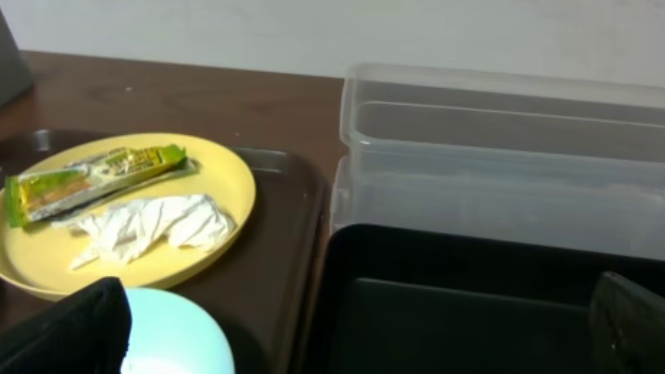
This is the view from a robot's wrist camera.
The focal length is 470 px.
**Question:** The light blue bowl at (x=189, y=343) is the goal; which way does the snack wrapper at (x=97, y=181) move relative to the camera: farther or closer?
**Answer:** Closer.

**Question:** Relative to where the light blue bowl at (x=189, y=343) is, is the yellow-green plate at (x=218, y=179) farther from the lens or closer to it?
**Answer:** Farther.

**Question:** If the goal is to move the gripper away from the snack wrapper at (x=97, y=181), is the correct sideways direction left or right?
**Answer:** Right.

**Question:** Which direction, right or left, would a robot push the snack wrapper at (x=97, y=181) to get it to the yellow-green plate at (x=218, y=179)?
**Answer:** Right.

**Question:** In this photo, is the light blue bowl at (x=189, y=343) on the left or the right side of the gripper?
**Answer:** Left.

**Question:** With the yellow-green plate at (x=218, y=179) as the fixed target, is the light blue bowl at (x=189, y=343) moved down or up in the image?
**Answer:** Up.

